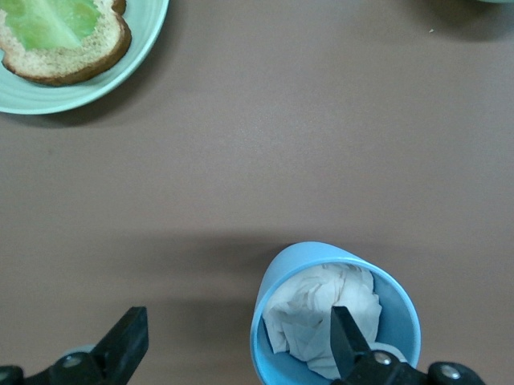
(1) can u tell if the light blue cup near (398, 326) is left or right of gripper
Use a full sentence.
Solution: From the hand's current position, the light blue cup near (398, 326) is to the right.
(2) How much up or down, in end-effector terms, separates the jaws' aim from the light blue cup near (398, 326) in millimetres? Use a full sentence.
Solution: The up/down offset of the light blue cup near (398, 326) from the tool axis, in the gripper's frame, is 7 mm down.
